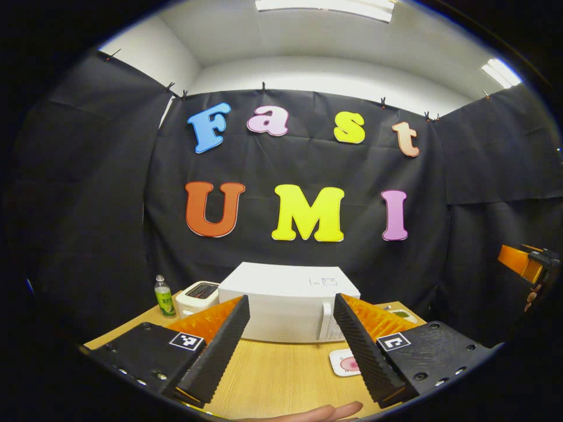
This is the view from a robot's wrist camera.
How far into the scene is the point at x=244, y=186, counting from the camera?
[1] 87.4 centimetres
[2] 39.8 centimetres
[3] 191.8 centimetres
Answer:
1
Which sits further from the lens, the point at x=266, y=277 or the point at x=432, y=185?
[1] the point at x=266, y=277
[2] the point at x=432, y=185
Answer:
2
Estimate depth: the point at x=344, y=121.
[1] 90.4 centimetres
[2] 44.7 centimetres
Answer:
1
